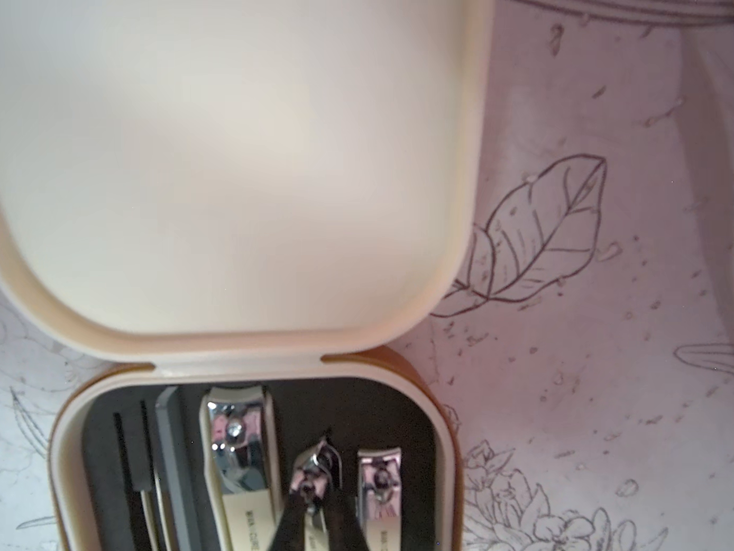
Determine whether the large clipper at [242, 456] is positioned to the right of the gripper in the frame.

no

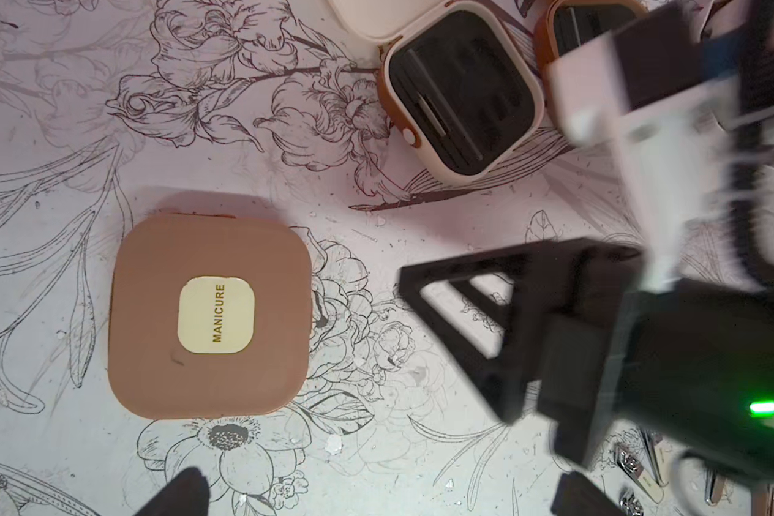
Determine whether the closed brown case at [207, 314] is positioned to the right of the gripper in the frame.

no

